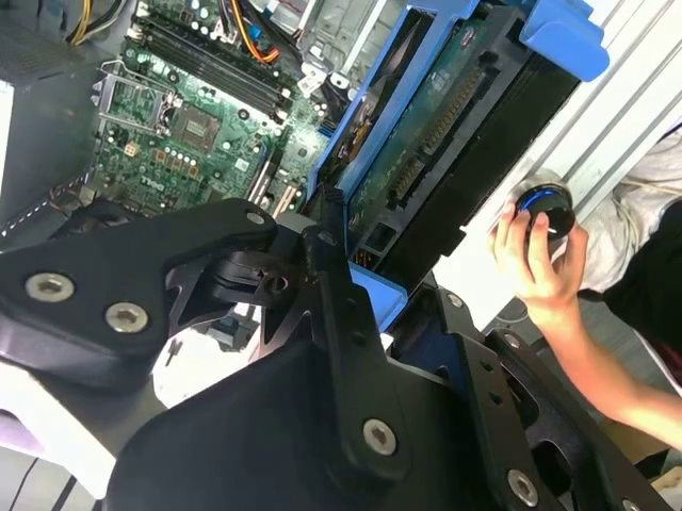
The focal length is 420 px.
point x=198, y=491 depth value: 5.3 centimeters
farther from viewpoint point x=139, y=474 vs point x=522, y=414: Point x=522, y=414
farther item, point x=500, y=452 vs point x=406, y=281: Point x=406, y=281
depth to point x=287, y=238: 11.6 centimeters
